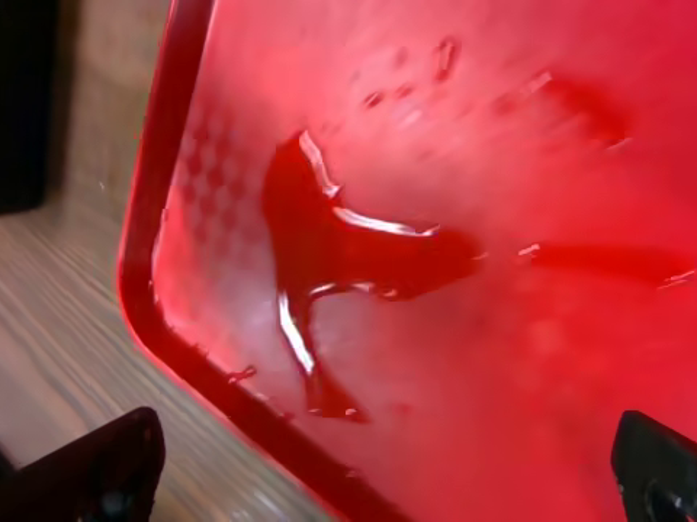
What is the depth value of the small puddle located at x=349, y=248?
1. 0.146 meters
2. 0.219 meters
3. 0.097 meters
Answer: 2
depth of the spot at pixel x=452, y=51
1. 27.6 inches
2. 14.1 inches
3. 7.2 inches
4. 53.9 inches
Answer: 3
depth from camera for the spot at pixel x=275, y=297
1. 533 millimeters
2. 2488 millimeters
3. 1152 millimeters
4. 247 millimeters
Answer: 4
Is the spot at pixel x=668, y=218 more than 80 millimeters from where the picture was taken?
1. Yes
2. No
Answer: 1
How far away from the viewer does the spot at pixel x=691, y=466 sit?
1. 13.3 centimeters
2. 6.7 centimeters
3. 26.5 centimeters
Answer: 2
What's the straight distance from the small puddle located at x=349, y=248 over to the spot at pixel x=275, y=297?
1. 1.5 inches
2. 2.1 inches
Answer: 2
